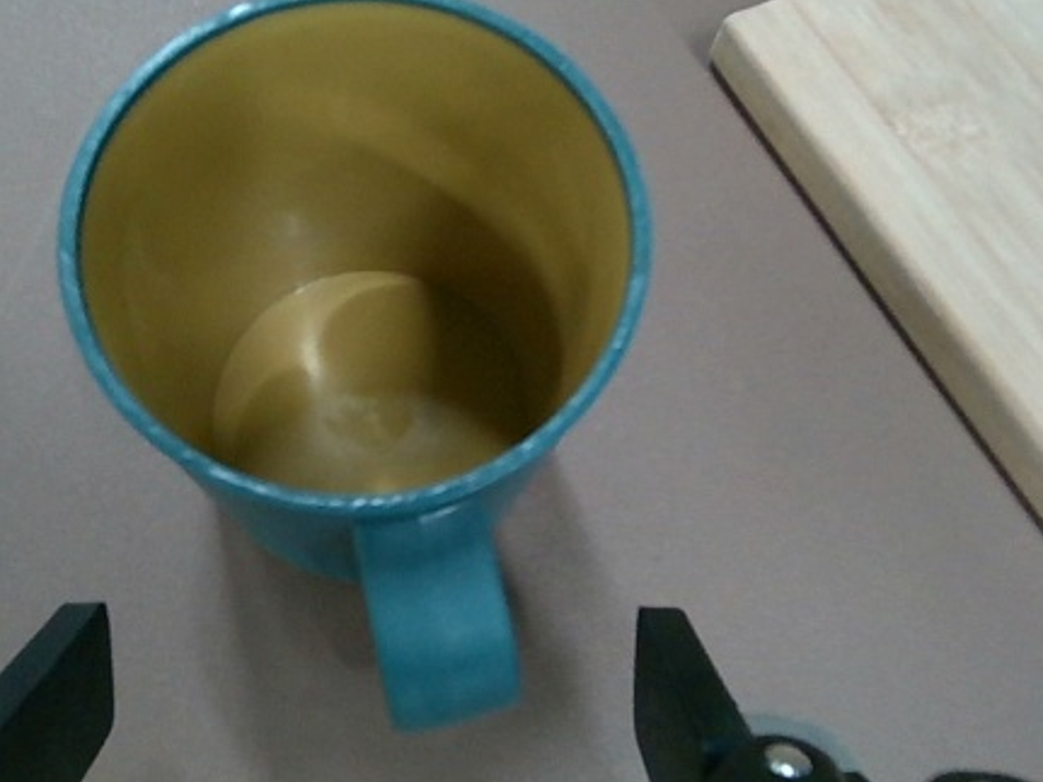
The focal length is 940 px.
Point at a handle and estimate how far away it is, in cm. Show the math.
Pixel: (441, 628)
Edges: (374, 630), (506, 601)
Size in the image = √((506 - 374)² + (630 - 601)²) = 135 px
Physical size ≈ 1.7 cm
Distance from the camera = focal length · physical size / size in the image = 940 · 1.7 / 135 = 11.8 cm
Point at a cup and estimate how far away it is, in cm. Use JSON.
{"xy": [356, 221], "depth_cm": 20.9}
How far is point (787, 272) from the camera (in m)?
0.240
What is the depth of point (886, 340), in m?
0.233
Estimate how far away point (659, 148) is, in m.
0.254
